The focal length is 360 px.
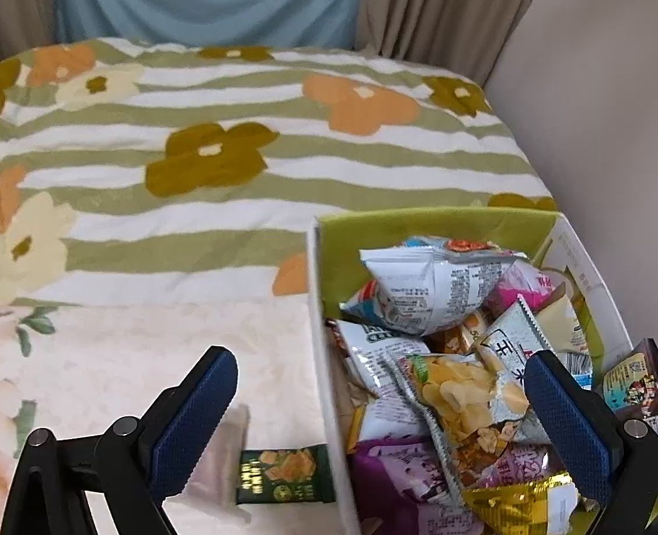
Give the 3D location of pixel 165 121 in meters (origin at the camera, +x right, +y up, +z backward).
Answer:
(-0.410, 0.344, -0.759)

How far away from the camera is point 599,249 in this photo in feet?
2.46

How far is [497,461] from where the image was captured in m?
0.18

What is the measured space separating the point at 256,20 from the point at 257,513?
1.35 m

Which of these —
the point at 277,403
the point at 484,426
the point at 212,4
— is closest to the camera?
the point at 484,426

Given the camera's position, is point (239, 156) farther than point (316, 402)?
Yes

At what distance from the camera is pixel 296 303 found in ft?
1.24

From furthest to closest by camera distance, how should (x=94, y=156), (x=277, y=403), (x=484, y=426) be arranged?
1. (x=94, y=156)
2. (x=277, y=403)
3. (x=484, y=426)

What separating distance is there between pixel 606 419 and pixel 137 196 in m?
0.77

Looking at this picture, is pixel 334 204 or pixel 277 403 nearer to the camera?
pixel 277 403

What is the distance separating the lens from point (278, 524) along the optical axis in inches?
9.84

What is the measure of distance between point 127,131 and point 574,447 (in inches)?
37.00

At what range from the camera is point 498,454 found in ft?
0.60

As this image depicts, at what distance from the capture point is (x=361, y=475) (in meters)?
0.21

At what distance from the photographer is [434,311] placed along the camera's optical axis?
0.809 ft

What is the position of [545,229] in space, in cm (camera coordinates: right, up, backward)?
(22.4, 3.9, -32.4)

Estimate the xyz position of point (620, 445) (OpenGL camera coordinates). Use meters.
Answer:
(0.065, -0.043, -0.055)

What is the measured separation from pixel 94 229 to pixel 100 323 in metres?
0.37

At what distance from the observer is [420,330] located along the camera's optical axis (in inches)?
10.60

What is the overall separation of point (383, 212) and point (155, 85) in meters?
0.89

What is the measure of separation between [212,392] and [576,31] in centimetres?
118.8

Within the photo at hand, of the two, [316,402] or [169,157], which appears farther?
[169,157]

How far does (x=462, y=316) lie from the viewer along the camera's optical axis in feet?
0.84
